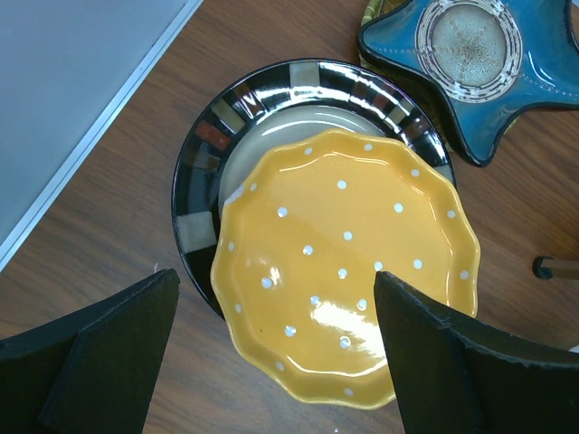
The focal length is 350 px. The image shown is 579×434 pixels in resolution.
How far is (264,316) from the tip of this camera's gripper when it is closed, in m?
0.107

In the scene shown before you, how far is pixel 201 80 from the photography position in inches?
11.88

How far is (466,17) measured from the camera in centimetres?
31.1

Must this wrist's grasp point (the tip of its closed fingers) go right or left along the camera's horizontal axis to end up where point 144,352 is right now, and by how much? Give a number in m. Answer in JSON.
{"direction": "left", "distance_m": 0.040}

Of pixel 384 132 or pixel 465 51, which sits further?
pixel 465 51

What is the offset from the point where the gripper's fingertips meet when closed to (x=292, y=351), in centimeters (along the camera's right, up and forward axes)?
(0.6, -6.6, 9.5)

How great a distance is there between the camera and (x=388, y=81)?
273mm

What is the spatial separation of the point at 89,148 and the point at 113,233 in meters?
0.072

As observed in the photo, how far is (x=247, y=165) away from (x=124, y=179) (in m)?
0.106

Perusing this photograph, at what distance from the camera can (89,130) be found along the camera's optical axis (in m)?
0.284

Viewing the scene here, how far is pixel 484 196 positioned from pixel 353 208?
0.170 metres

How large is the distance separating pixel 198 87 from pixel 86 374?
0.269 meters

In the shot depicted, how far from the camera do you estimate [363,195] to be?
0.268 metres

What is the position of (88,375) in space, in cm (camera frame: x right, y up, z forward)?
(-4.8, -3.6, 8.2)

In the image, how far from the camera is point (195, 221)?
253 mm

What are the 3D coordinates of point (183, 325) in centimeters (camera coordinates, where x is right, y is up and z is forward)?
(-9.4, -8.8, 29.4)

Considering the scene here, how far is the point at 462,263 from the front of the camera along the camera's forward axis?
10.30 inches

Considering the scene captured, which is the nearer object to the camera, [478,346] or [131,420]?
[478,346]

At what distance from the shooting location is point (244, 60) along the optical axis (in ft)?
1.014

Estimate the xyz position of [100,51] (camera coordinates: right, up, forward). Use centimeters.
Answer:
(-15.0, 13.0, 26.9)

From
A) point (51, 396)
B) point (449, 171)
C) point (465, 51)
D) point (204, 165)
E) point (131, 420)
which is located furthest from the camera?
point (465, 51)

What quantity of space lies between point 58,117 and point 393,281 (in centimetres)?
28.0

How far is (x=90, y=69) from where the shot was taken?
26.9 centimetres

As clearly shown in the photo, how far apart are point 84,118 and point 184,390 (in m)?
0.237

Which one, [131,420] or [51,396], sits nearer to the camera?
[51,396]

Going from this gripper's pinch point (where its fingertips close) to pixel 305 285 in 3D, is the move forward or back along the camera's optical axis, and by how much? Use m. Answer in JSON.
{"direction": "forward", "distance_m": 0.108}

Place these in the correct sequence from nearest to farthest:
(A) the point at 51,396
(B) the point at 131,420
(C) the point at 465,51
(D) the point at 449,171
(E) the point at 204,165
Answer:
(A) the point at 51,396 → (B) the point at 131,420 → (E) the point at 204,165 → (D) the point at 449,171 → (C) the point at 465,51
